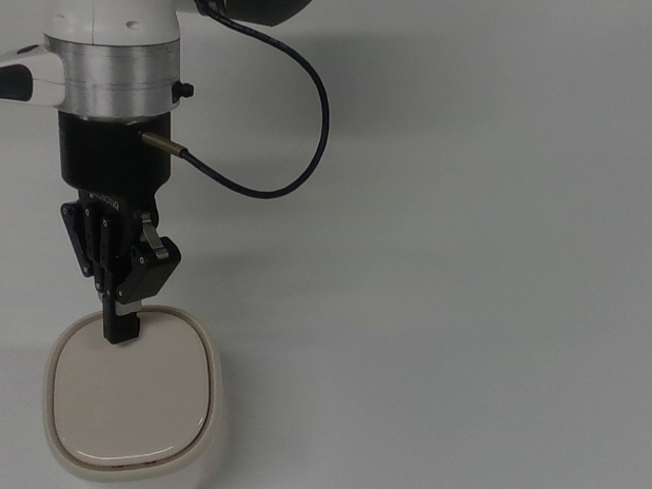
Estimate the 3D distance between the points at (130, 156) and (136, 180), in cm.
1.8
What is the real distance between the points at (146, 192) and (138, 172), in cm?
1.6
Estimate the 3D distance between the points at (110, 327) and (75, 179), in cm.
12.4
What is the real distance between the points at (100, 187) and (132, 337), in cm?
13.2
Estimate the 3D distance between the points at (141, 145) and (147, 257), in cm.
7.5
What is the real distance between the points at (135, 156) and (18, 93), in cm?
8.5
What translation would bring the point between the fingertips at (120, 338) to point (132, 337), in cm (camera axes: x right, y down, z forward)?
1.1, -0.2, -0.9
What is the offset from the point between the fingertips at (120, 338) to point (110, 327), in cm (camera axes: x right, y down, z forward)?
-0.4, -1.0, -1.4
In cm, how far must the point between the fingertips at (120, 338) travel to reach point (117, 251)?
8.3
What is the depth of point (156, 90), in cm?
61.3
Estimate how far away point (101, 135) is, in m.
0.615
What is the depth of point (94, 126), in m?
0.623
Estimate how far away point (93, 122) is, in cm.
64.4
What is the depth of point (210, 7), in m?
0.684
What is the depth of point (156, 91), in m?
0.613
